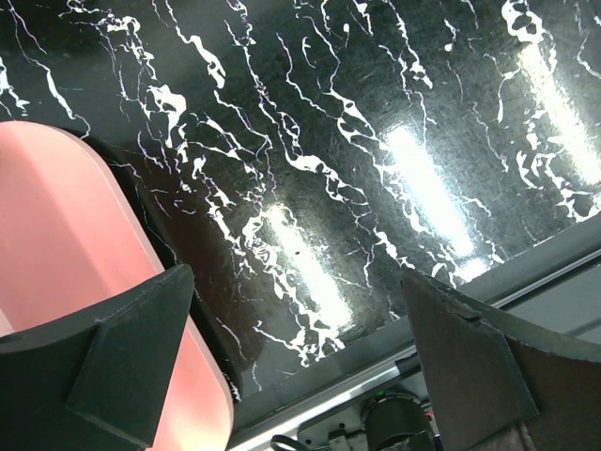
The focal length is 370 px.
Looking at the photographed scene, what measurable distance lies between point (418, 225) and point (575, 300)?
0.535 feet

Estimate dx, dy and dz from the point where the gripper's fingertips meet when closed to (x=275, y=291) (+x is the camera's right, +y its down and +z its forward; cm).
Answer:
(-2.4, 4.3, 21.3)

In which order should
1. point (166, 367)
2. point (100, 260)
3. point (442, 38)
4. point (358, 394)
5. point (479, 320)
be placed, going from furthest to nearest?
point (358, 394) > point (100, 260) > point (442, 38) > point (166, 367) > point (479, 320)

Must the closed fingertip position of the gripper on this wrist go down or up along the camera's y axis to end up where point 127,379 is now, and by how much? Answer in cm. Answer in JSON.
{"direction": "down", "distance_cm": 2.0}

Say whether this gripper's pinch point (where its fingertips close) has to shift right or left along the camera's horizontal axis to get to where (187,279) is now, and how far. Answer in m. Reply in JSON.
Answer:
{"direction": "left", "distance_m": 0.043}

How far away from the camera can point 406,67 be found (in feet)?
1.051

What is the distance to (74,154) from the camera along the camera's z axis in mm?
326

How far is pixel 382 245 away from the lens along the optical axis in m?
0.347

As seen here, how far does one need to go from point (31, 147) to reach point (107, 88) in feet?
0.283

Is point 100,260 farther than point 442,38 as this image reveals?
Yes

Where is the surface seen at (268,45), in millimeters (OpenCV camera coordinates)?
(-30, -164, 326)

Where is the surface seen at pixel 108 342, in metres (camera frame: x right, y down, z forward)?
(-0.045, 0.026, 0.084)

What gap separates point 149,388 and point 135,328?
0.076 ft

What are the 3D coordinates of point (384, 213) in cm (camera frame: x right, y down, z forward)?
(7.7, -1.4, 34.2)

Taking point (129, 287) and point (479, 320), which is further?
point (129, 287)

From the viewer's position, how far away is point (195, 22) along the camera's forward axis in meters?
0.328

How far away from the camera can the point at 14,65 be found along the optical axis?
1.135 feet

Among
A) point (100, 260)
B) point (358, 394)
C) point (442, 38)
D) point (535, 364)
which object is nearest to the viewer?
point (535, 364)

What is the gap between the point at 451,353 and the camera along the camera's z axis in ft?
0.341

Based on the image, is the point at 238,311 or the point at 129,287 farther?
the point at 238,311

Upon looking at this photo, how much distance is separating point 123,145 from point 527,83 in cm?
37.2

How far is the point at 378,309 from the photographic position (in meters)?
0.358

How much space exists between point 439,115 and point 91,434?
33.2 cm

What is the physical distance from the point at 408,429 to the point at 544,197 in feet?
0.769

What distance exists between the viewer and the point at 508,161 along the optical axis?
32.6 centimetres

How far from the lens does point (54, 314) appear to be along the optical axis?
353mm

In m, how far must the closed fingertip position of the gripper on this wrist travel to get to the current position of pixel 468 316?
0.071
